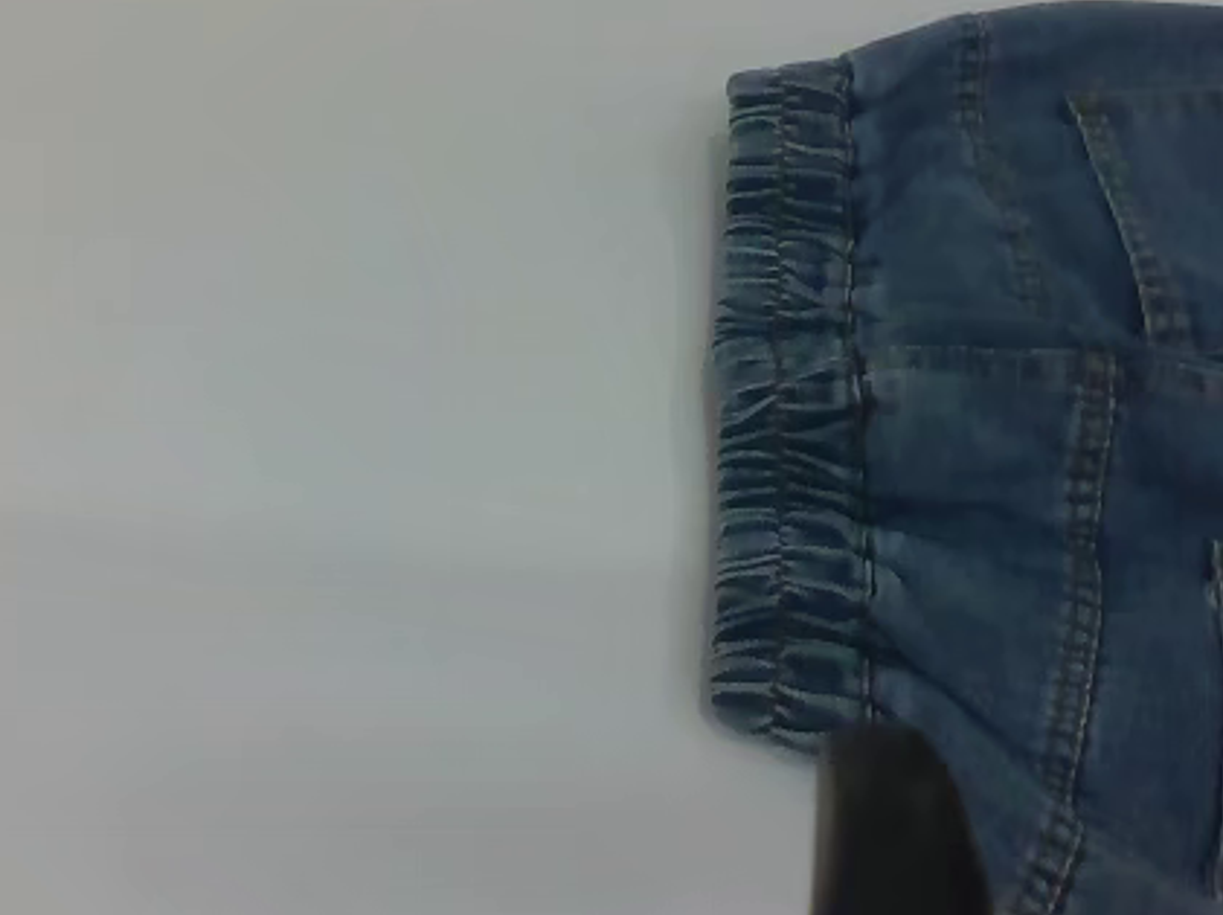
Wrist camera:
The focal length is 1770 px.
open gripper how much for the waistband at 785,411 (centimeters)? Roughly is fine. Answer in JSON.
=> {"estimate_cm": 4}
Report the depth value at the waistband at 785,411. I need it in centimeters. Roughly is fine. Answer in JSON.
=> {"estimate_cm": 52}
